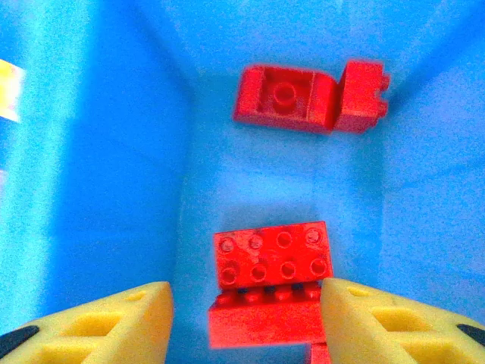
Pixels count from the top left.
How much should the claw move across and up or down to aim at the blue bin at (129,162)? 2.0 in to the left and 1.0 in up should do it.
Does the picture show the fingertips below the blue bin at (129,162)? Yes.
